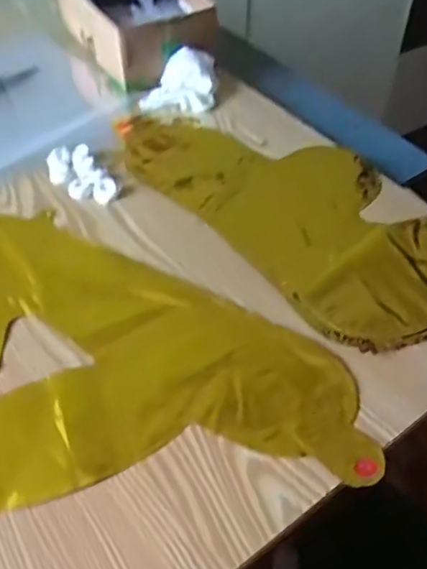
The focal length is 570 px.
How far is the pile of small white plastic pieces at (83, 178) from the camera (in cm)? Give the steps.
Edges: (54, 149), (106, 205)
Physical span ≈ 7.4 cm
Apparent span = √((106 - 54)² + (205 - 149)²) = 76 px
Depth = focal length · physical span / apparent span = 570 · 7.4 / 76 = 55.5 cm
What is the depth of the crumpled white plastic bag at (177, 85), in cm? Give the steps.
Edges: (138, 102), (216, 102)
Physical span ≈ 8.7 cm
Apparent span = 216 - 138 = 78 px
Depth = focal length · physical span / apparent span = 570 · 8.7 / 78 = 63.6 cm
